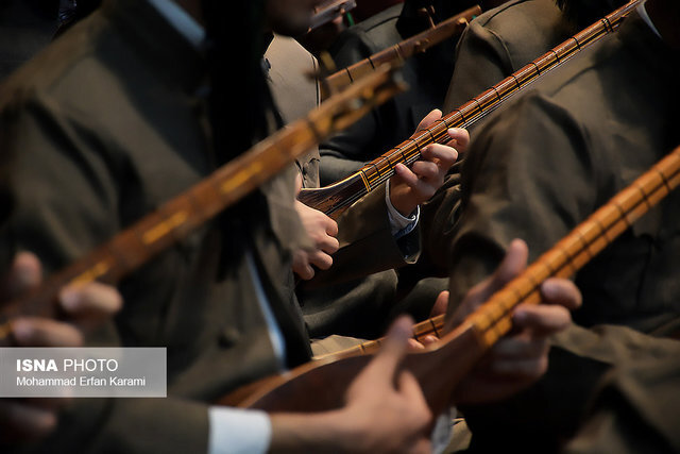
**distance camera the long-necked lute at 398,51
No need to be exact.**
Depth: 1.7 m.

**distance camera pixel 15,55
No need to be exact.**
Depth: 1.8 m.

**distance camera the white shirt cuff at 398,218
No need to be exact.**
Depth: 1.7 m.

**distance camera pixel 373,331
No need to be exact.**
Depth: 1.8 m.

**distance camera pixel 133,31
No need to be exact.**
Depth: 1.2 m.

